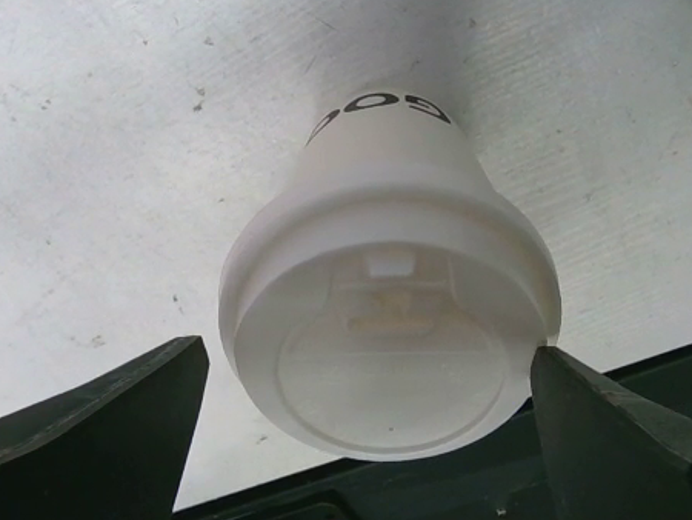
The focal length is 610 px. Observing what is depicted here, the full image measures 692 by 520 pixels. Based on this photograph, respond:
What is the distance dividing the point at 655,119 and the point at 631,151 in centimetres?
1.5

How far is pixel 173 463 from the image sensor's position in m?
0.131

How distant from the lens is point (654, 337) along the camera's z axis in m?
0.294

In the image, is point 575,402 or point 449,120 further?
point 449,120

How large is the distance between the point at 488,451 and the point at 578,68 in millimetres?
221

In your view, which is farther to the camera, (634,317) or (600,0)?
(634,317)

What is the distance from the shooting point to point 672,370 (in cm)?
30.4

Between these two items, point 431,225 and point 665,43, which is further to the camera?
point 665,43

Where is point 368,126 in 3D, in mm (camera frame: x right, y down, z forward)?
(7, -41, 187)

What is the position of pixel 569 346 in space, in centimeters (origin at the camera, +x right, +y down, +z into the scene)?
(11.4, 4.4, 30.0)

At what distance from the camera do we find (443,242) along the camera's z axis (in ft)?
0.402

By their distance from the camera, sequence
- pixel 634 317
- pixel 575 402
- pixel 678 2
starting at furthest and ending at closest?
pixel 634 317 → pixel 678 2 → pixel 575 402

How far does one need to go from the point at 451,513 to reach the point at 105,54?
323 mm

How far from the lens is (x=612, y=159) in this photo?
0.793 feet

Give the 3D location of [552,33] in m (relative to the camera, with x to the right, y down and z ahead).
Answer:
(0.075, -0.082, 0.216)

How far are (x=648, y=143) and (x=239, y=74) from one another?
16.3cm

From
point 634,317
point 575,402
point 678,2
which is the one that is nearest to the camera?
point 575,402

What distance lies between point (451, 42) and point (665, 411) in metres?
0.162

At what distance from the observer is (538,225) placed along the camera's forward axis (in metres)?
0.261

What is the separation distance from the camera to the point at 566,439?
0.381 ft

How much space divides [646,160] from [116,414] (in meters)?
0.222

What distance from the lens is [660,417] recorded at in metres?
0.092

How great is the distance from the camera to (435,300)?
0.131 meters
